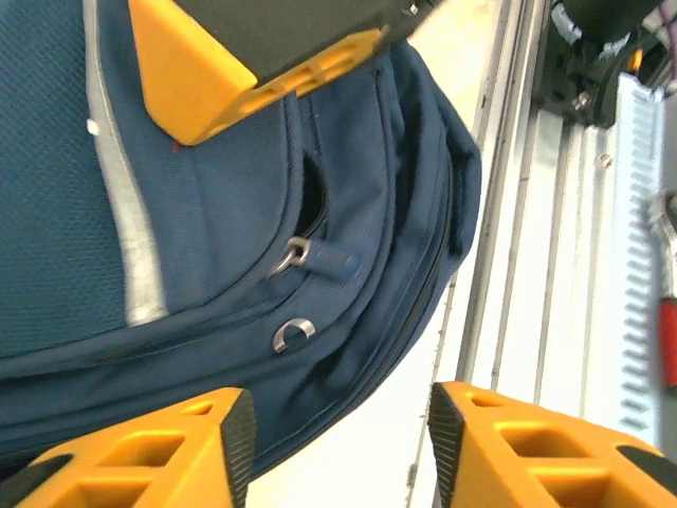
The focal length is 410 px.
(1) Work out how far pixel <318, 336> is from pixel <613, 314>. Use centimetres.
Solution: 23 cm.
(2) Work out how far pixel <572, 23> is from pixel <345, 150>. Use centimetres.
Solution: 28 cm.
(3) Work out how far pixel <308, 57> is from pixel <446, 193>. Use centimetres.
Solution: 13 cm.
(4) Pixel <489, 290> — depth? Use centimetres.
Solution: 27 cm.
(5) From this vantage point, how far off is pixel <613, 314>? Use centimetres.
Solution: 28 cm.
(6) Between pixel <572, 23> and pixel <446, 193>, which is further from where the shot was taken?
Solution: Pixel <572, 23>.
